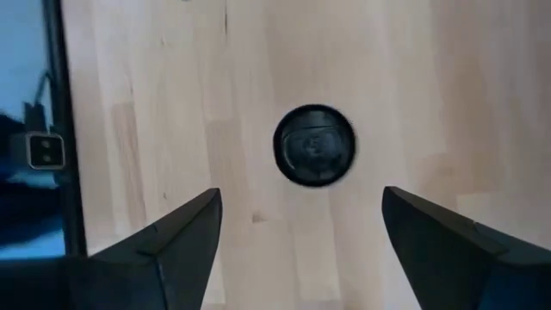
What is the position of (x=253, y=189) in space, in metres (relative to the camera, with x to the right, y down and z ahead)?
(-0.025, 0.042, 0.337)

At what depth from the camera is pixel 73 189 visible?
1.220 ft

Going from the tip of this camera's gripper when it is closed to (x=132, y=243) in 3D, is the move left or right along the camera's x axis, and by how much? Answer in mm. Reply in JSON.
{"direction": "left", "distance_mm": 43}

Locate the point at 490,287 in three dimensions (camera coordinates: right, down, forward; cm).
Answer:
(4.7, 2.9, 6.1)

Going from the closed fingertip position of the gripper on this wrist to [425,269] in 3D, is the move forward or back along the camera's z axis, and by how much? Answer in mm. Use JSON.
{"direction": "back", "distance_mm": 26}

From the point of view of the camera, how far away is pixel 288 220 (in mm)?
330

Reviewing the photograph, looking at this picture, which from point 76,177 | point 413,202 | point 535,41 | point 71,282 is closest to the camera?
point 71,282

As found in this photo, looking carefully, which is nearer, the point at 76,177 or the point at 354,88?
the point at 354,88

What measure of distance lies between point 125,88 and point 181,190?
15.4cm

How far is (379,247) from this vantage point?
1.032ft

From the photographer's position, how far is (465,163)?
0.301 m

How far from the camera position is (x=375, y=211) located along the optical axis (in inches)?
12.41

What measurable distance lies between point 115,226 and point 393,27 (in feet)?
1.382

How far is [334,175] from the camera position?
32.2cm

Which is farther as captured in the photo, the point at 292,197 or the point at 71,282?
the point at 292,197

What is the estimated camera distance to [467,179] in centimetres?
30.1

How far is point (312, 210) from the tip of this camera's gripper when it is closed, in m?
0.224

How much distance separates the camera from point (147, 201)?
35.8cm

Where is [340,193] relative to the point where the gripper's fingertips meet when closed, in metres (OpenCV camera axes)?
(0.065, 0.027, 0.212)

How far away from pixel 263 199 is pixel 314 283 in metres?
0.114

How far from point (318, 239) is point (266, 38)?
9.70 inches

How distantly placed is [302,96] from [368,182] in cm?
12.3

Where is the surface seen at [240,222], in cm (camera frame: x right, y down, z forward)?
(-4.1, 8.3, 33.9)

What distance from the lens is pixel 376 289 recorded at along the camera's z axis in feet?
1.032

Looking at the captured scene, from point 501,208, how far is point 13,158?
55.7cm

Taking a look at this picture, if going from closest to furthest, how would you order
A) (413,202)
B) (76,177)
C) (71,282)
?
(71,282) < (413,202) < (76,177)

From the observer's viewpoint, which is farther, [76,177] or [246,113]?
[76,177]
